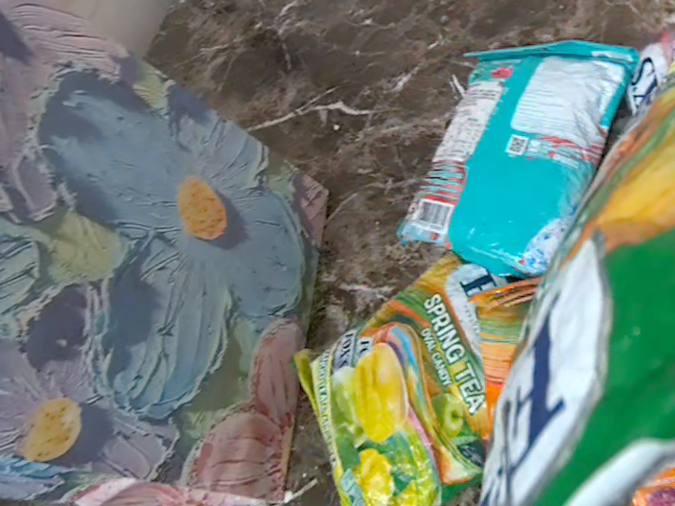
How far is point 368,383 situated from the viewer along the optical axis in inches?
15.00

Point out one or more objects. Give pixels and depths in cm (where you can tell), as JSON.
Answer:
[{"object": "yellow-green packet", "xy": [399, 409], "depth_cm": 36.5}, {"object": "green packet", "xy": [667, 301]}]

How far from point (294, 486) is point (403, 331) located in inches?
4.88

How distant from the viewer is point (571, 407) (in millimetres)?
76

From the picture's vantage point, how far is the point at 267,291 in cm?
44.9

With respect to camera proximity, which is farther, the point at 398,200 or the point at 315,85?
the point at 315,85

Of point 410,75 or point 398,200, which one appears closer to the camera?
point 398,200

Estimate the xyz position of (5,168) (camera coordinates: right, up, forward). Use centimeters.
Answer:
(-13.6, 3.7, 33.2)

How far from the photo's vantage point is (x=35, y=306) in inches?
13.41

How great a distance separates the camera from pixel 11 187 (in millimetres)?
334

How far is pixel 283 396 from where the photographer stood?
17.91 inches

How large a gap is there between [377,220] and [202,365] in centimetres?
14.9

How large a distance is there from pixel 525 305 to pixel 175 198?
0.204 metres

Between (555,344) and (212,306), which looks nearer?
(555,344)

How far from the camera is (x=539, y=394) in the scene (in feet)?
0.277

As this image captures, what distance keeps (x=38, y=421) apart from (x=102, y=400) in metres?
0.026

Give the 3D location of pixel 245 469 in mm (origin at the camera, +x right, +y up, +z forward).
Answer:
(-46, -117, 427)

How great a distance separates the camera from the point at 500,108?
39.6 cm
